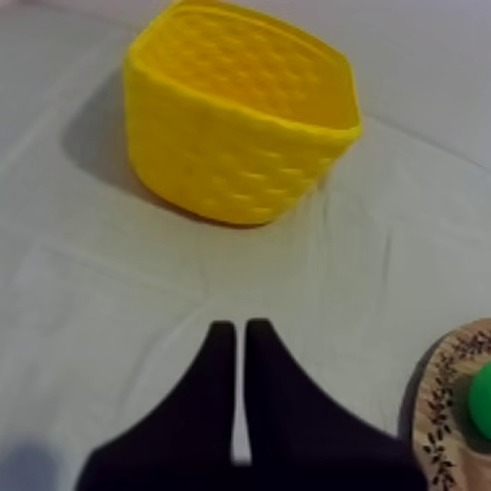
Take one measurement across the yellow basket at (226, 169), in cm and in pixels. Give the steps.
Physical size ≈ 18.0 cm
Edge pixels: (123, 65), (334, 162)
Size in the image = √((334 − 123)² + (162 − 65)²) = 232 px
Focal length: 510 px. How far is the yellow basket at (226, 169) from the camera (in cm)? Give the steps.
Depth = focal length × physical size ÷ size in the image = 510 × 18.0 ÷ 232 = 39.6 cm
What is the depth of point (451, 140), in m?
0.677
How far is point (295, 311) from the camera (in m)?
0.392
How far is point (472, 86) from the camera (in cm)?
62.1
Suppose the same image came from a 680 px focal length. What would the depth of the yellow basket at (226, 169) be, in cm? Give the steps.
Depth = focal length × physical size ÷ size in the image = 680 × 18.0 ÷ 232 = 52.8 cm
